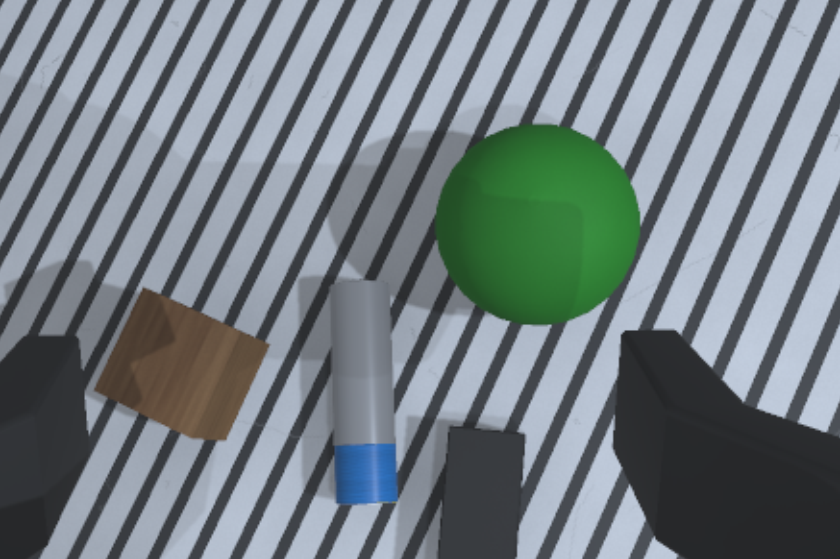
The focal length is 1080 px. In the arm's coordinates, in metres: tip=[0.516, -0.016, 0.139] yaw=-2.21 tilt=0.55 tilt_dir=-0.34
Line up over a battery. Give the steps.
Battery: pixel (362, 392)
Spot straight below the gripper: (452, 430)
Gap right in the image ~ -0.025 m
Gap up in the image ~ 0.012 m
Image right, in the arm's axes = (cos(yaw), sin(yaw)) = (cos(-2.21), sin(-2.21)) = (-0.597, -0.803)
Image up, in the arm's axes = (-sin(yaw), cos(yaw)) = (0.803, -0.597)
Move = gap right * image right + gap up * image up = -0.025 * (-0.597, -0.803) + 0.012 * (0.803, -0.597) = (0.025, 0.013) m
Goal = tip + move = (0.516, -0.016) + (0.025, 0.013) = (0.541, -0.003) m
Distance to move = sqrt(0.025**2 + 0.013**2) = 0.028 m
Already lined up (within 0.02 m)? 0.028 >= 0.02, so no
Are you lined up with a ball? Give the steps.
Ball: pixel (537, 223)
Spot straight below the gripper: (452, 430)
Gap right in the image ~ 0.027 m
Gap up in the image ~ 0.050 m
Image right, in the arm's axes = (cos(yaw), sin(yaw)) = (cos(-2.21), sin(-2.21)) = (-0.597, -0.803)
Image up, in the arm's axes = (-sin(yaw), cos(yaw)) = (0.803, -0.597)
Move = gap right * image right + gap up * image up = 0.027 * (-0.597, -0.803) + 0.050 * (0.803, -0.597) = (0.024, -0.052) m
Goal = tip + move = (0.516, -0.016) + (0.024, -0.052) = (0.540, -0.068) m
Distance to move = sqrt(0.024**2 + (-0.052)**2) = 0.057 m
Lined up (within 0.02 m)? 0.057 >= 0.02, so no
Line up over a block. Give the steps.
Block: pixel (481, 508)
Spot straight below the gripper: (452, 430)
Gap right in the image ~ 0.009 m
Gap up in the image ~ -0.022 m
Image right, in the arm's axes = (cos(yaw), sin(yaw)) = (cos(-2.21), sin(-2.21)) = (-0.597, -0.803)
Image up, in the arm's axes = (-sin(yaw), cos(yaw)) = (0.803, -0.597)
Move = gap right * image right + gap up * image up = 0.009 * (-0.597, -0.803) + (-0.022) * (0.803, -0.597) = (-0.023, 0.006) m
Goal = tip + move = (0.516, -0.016) + (-0.023, 0.006) = (0.493, -0.010) m
Distance to move = sqrt((-0.023)**2 + 0.006**2) = 0.024 m
Already lined up (within 0.02 m)? 0.024 >= 0.02, so no
